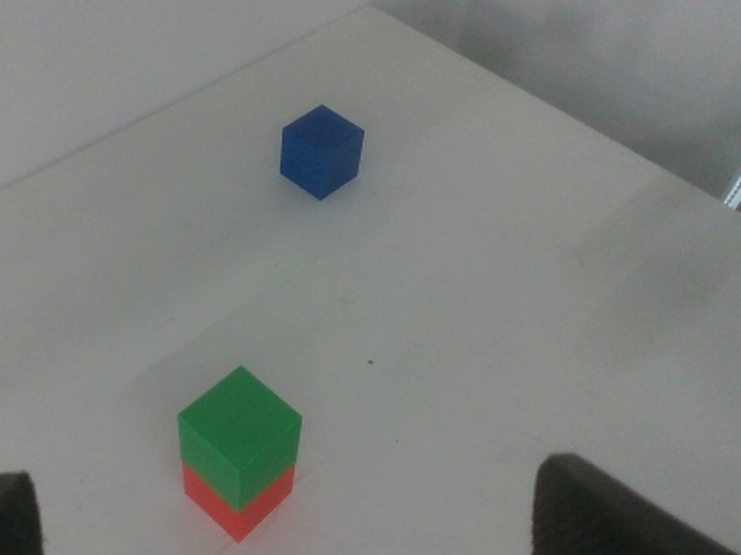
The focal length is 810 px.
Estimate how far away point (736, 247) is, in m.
0.69
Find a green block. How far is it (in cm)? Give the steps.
Location: (240, 427)
Endpoints: (200, 396), (277, 473)
Span in pixels = sqrt((277 - 200)^2 + (473 - 396)^2) = 109 px
True span ≈ 6.5 cm
Distance = focal length * true span / span in pixels = 810 * 6.5 / 109 = 48.3 cm
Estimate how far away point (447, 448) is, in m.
0.56
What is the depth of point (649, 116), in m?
0.92
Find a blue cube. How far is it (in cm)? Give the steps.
Location: (324, 136)
Endpoints: (286, 127), (354, 174)
Span in pixels = sqrt((354 - 286)^2 + (174 - 127)^2) = 83 px
True span ≈ 7.5 cm
Distance = focal length * true span / span in pixels = 810 * 7.5 / 83 = 73.2 cm
